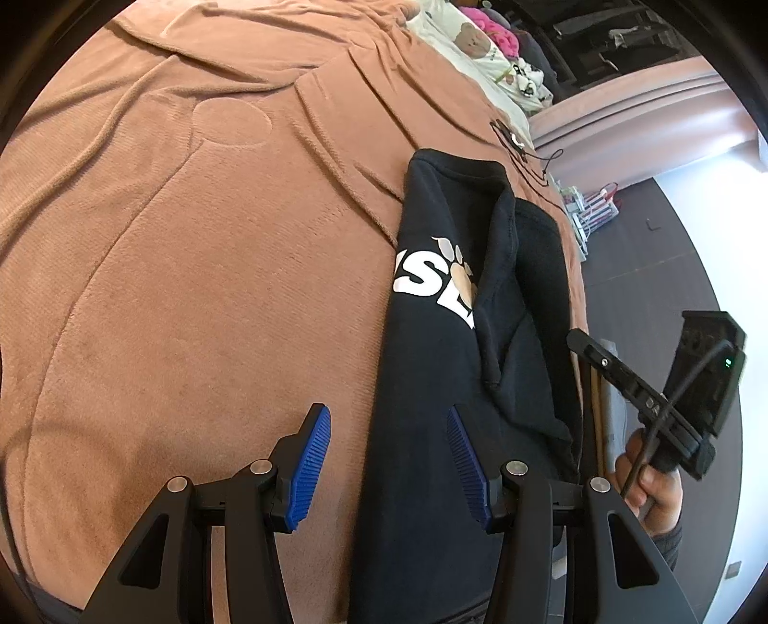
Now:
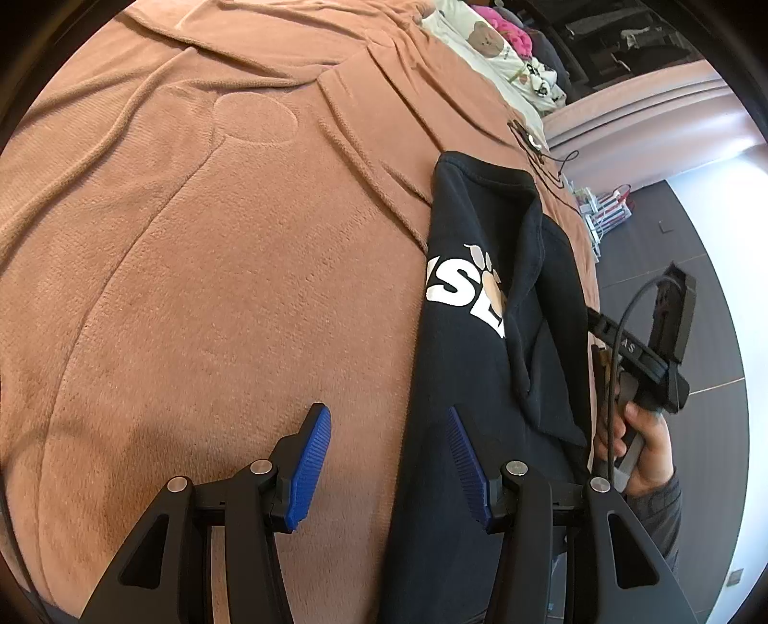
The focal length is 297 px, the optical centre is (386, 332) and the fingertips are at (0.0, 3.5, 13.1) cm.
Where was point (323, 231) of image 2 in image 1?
[292, 228]
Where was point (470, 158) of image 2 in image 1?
[443, 154]
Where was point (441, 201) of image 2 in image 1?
[412, 197]
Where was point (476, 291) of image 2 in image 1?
[444, 282]
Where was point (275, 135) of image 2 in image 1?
[249, 138]
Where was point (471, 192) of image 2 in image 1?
[443, 187]
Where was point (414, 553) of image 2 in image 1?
[381, 548]
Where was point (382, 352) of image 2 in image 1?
[349, 342]
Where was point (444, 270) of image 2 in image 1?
[410, 262]
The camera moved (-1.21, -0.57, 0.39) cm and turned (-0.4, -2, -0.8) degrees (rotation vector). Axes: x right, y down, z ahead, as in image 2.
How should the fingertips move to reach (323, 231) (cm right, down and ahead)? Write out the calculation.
In image 1: (292, 228)
Lens distortion: too large to triangulate
Depth by eye ≈ 14.2 cm
Right of the camera ≈ -3.2 cm
Down from the camera ≈ -5.1 cm
From the fingertips = (right, down, depth) - fingertips = (-3.2, -5.1, 14.2) - (0.0, 3.5, 13.1) = (-3.2, -8.6, 1.1) cm
Between the fingers? no
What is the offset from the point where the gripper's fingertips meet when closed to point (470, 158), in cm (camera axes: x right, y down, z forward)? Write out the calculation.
In image 1: (443, 154)
Lens distortion: too large to triangulate
Depth by eye ≈ 22.5 cm
Right of the camera ≈ 7.5 cm
Down from the camera ≈ -15.7 cm
From the fingertips = (right, down, depth) - fingertips = (7.5, -15.7, 22.5) - (0.0, 3.5, 13.1) = (7.5, -19.2, 9.4) cm
Between the fingers? no
